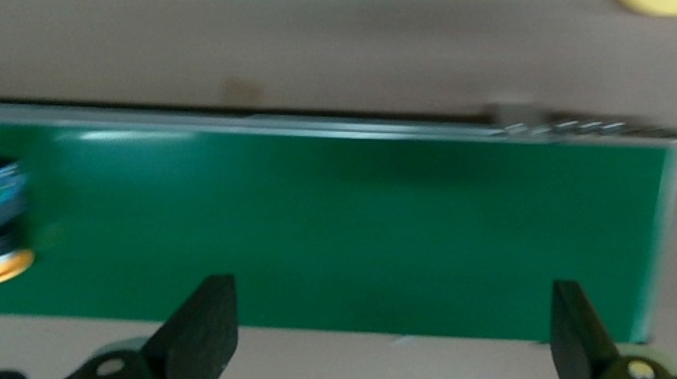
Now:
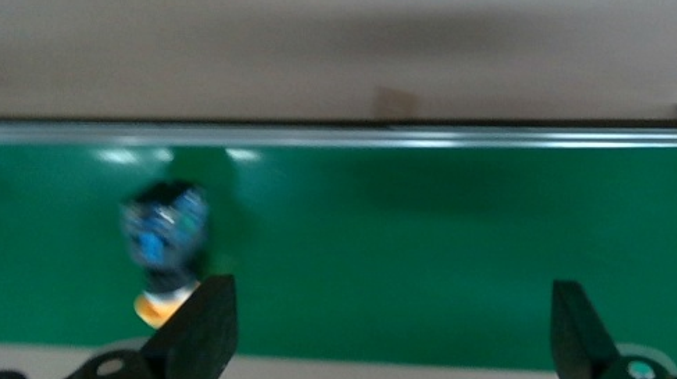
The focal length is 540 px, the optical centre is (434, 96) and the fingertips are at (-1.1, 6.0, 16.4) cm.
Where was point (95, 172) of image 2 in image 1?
out of view
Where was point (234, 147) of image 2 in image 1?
[57, 127]
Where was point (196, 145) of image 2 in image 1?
[17, 123]
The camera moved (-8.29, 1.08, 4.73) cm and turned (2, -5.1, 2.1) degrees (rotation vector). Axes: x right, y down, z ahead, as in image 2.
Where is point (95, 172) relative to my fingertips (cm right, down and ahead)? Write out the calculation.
Same point in image 1: out of view, so can't triangulate
Depth by eye ≈ 32.5 cm
Right of the camera ≈ -20.7 cm
Down from the camera ≈ 4.6 cm
Offset = (right, down, depth) - fingertips = (-20.7, 4.6, 32.5) - (-1.1, 6.0, 16.4) = (-19.6, -1.4, 16.1) cm
Is that point where the fingertips would close? no
